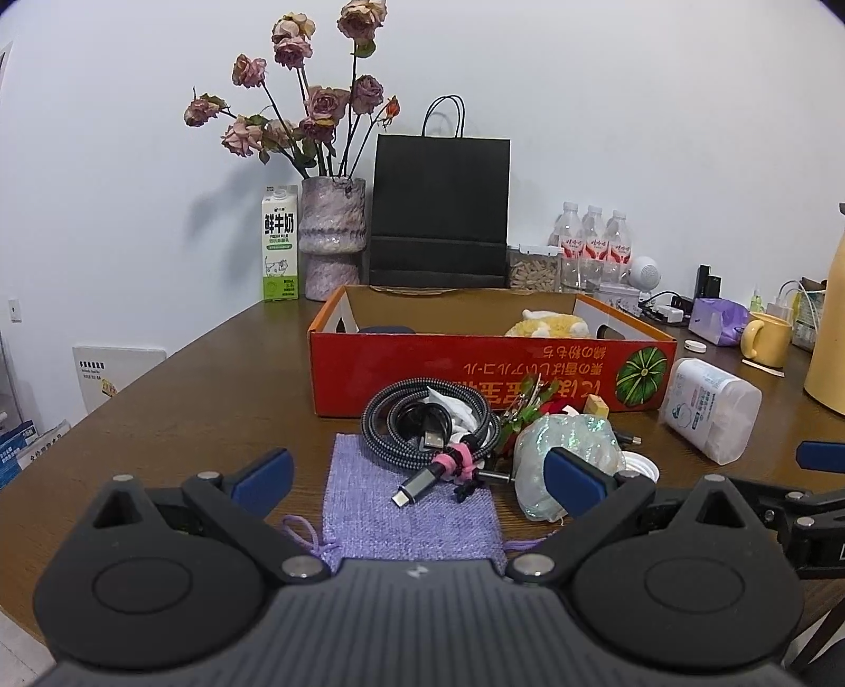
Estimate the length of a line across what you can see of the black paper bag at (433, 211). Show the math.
Actual size: about 25.6 cm
Endpoints: (371, 210), (508, 214)
Size in the image = sqrt((508 - 371)^2 + (214 - 210)^2) = 137 px
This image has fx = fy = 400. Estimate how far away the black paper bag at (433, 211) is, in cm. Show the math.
Depth = focal length * actual size / size in the image = 400 * 25.6 / 137 = 74.7 cm
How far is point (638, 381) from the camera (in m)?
0.326
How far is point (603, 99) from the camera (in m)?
0.704
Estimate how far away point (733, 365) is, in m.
0.480
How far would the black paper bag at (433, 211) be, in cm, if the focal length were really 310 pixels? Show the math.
Depth = focal length * actual size / size in the image = 310 * 25.6 / 137 = 57.9 cm
